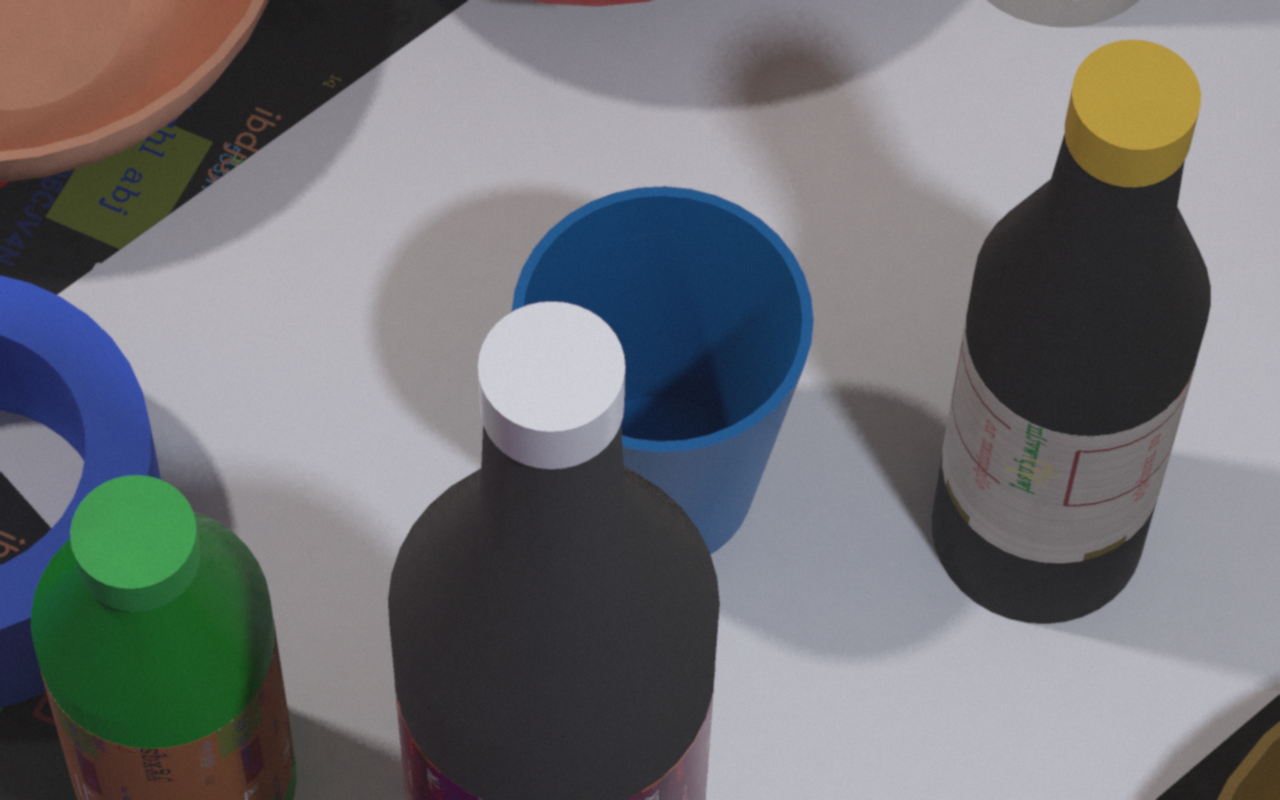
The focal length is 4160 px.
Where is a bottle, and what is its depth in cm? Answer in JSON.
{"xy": [162, 654], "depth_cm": 100.9}
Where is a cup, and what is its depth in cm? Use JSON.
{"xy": [687, 336], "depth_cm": 115.5}
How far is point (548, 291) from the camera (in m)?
1.110
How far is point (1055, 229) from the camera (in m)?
1.004
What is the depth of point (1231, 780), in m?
1.056
